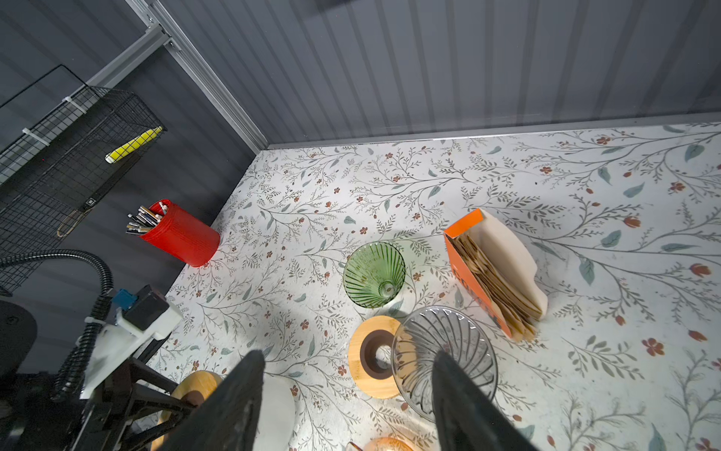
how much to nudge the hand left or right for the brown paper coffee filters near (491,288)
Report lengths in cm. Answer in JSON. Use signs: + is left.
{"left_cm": -17.0}
